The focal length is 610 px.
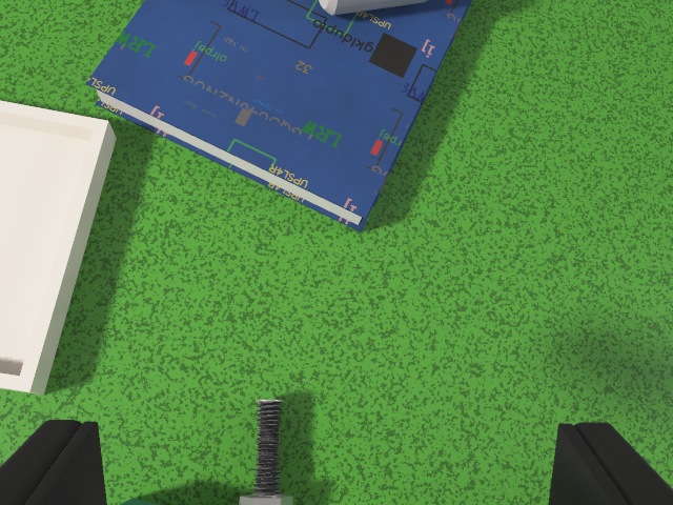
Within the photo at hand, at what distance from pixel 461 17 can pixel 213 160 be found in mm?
124

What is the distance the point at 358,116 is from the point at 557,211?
0.314ft

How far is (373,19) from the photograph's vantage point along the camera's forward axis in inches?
10.19

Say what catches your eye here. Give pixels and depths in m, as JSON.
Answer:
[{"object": "bolt", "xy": [267, 458], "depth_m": 0.207}]

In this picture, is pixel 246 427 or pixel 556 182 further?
pixel 556 182

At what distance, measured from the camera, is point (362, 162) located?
0.782 feet

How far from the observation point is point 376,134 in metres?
0.243

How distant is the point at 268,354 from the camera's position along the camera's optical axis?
228mm

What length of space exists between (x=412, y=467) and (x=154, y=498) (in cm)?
9.2

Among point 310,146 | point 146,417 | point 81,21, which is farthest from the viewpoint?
point 81,21

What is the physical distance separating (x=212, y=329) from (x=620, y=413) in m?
0.162

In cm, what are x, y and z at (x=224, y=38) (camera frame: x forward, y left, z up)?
(24.7, 4.5, 8.7)

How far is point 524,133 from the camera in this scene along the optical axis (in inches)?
10.66

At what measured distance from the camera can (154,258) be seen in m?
0.233

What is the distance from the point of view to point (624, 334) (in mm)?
249

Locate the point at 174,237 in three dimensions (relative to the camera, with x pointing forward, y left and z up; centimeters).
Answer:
(23.6, 6.3, 0.6)

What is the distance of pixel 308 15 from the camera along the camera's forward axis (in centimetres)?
25.5

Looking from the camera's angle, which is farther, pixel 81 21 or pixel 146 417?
pixel 81 21
